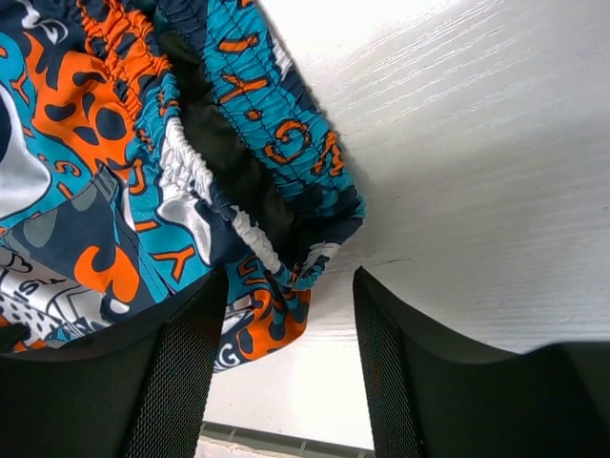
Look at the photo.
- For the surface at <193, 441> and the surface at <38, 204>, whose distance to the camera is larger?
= surface at <38, 204>
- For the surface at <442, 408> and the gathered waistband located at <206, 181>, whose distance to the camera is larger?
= gathered waistband located at <206, 181>
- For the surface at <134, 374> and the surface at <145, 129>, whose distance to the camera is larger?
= surface at <145, 129>
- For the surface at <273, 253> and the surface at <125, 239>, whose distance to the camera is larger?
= surface at <125, 239>
